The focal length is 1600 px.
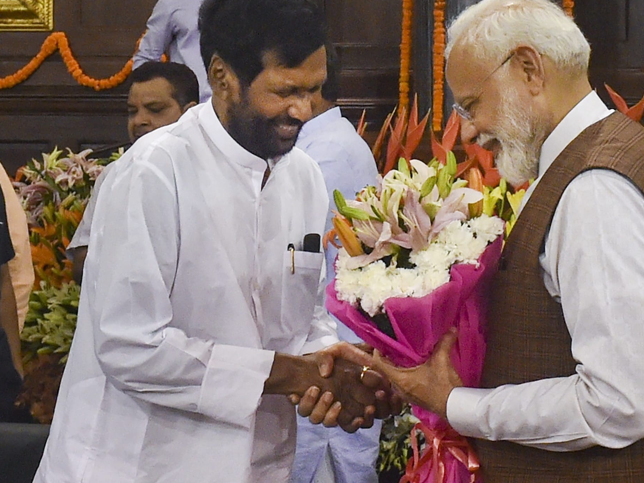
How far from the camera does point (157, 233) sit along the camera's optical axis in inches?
112

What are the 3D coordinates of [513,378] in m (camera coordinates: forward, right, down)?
(2.43, 0.29, 0.21)

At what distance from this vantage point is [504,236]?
2.61 metres

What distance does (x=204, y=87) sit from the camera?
25.2 feet

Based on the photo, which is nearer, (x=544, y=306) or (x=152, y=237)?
(x=544, y=306)

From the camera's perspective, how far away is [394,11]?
308 inches

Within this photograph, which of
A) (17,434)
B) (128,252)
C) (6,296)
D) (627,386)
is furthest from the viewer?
(6,296)

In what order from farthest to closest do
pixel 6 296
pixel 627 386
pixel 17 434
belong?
pixel 6 296
pixel 17 434
pixel 627 386

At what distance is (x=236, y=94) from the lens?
2.95 m

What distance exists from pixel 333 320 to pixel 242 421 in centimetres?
95

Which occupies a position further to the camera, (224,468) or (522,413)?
(224,468)

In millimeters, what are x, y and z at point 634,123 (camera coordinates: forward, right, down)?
(2414, 478, -180)

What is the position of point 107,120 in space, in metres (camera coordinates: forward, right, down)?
(7.84, -1.04, -0.59)

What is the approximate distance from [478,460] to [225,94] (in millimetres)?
886

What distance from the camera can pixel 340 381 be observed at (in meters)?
2.90

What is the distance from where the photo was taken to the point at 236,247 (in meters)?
2.96

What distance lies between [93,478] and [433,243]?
0.84 metres

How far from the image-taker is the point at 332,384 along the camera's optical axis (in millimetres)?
2886

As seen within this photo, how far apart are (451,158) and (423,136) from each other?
2.57m

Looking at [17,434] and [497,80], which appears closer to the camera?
[497,80]

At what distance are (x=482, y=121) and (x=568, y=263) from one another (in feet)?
1.02

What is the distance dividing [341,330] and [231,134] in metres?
1.34

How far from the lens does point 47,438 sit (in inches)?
133
